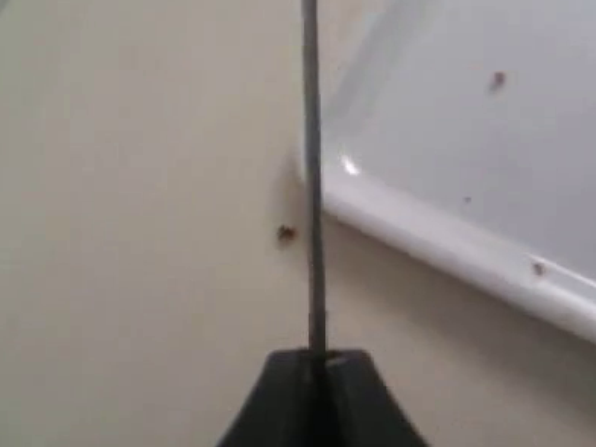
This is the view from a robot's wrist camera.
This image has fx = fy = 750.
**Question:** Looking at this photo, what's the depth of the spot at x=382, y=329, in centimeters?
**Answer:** 21.9 cm

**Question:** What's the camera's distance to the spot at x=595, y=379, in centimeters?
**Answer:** 19.8 cm

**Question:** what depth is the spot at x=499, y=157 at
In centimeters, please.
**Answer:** 22.6 cm

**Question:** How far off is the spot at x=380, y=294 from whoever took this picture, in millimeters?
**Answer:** 223 mm

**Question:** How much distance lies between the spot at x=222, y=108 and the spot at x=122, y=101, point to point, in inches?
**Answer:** 1.6 in

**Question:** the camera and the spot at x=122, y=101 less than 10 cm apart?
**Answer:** No

